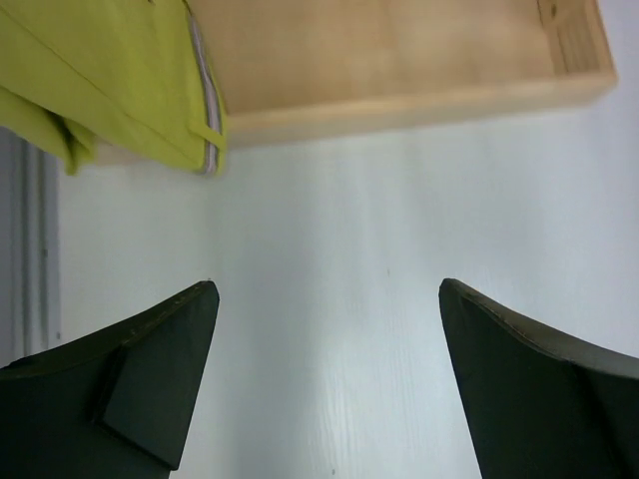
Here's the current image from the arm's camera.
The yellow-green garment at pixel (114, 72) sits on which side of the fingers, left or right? left
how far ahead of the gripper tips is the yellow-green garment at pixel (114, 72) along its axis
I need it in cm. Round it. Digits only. 15
